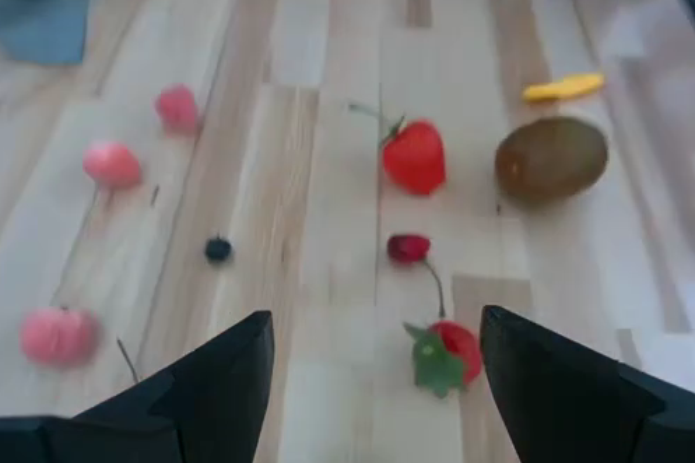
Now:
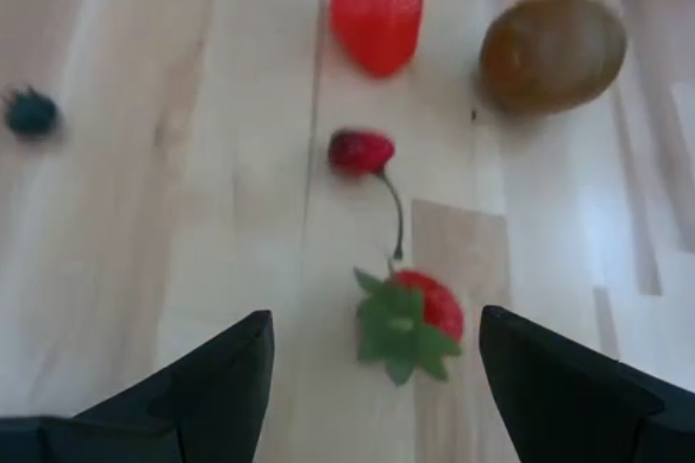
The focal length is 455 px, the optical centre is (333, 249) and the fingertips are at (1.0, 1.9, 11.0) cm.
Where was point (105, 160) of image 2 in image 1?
[254, 272]
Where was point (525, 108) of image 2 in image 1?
[535, 200]
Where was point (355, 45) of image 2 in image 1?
[401, 178]
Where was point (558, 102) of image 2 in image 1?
[557, 193]
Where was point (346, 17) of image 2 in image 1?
[392, 161]
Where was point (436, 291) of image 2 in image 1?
[462, 332]
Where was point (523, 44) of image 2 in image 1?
[518, 158]
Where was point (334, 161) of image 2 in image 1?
[391, 256]
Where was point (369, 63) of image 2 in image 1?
[413, 187]
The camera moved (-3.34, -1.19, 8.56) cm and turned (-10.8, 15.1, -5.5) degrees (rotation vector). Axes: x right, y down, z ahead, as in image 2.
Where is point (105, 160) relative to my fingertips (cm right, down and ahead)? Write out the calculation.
In image 1: (254, 272)
Lens distortion: small, but the parallax is too slight for a reliable depth
Estimated depth ~ 15.0 cm
Right of the camera = (x - centre x) * depth / focal length = (105 - 333) * 15.0 / 455 = -7.5 cm
Down from the camera = (y - centre y) * depth / focal length = (160 - 249) * 15.0 / 455 = -2.9 cm
Offset = (right, down, depth) - fingertips = (-7.5, -2.9, 15.0) - (1.0, 1.9, 11.0) = (-8.5, -4.8, 4.0) cm
Would closing now pinch that exact spot? no
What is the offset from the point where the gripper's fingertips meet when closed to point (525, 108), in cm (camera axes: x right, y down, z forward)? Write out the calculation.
In image 1: (535, 200)
Lens distortion: small
Without the rotation = (535, 200) rotated by (10.8, -15.1, 5.5) degrees = (415, 131)
Shift in x = 415 - 525 = -110 px
Pixels from centre = 415 - 333 = 82 px
Depth = (focal length * move right - pixels from centre * move ahead) / shift = (455 * (-3.34) - 82 * 8.56) / (-110) = (-1519.7 - 701.92) / (-110) = -2221.62 / (-110) = 20.2 cm
Right of the camera = (x - centre x) * depth / focal length = (525 - 333) * 20.2 / 455 = 8.5 cm
Down from the camera = (y - centre y) * depth / focal length = (108 - 249) * 20.2 / 455 = -6.3 cm
Offset = (right, down, depth) - fingertips = (8.5, -6.3, 20.2) - (1.0, 1.9, 11.0) = (7.5, -8.2, 9.2) cm
Would closing now pinch that exact spot? no
